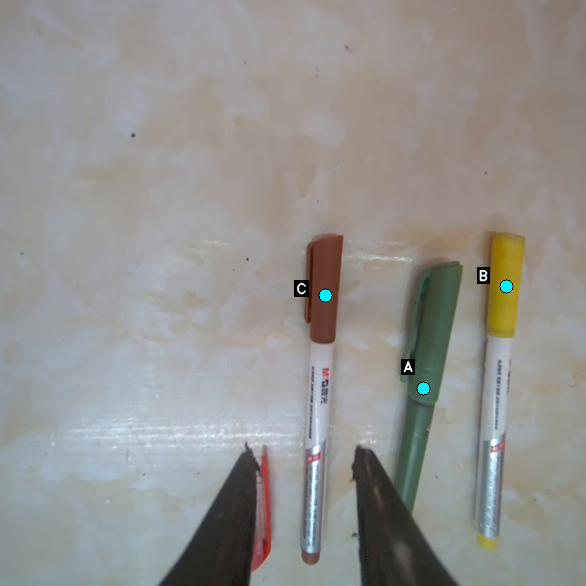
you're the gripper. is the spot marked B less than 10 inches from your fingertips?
yep
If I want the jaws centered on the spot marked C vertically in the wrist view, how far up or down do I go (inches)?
up 0.9 inches
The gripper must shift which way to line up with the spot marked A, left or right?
right
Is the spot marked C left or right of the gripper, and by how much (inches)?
right 0.4 inches
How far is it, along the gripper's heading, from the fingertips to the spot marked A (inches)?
1.8 inches
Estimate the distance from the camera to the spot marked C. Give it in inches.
5.3 inches
